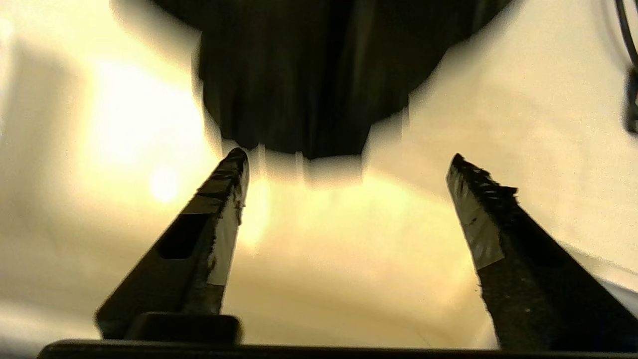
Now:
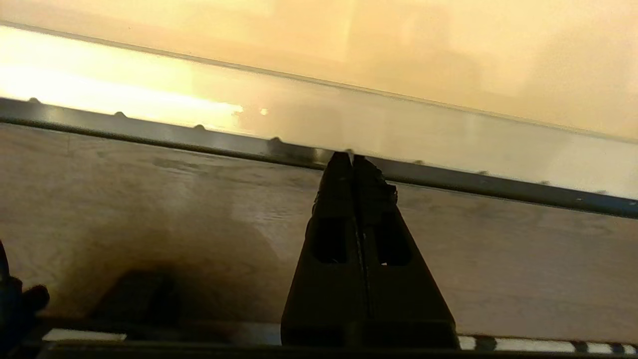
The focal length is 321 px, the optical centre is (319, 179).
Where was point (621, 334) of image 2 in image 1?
out of view
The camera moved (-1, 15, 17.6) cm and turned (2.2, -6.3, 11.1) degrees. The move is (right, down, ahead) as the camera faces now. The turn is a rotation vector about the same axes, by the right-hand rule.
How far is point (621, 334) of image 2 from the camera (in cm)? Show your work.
In image 1: out of view, so can't triangulate
Estimated depth ≈ 58.9 cm
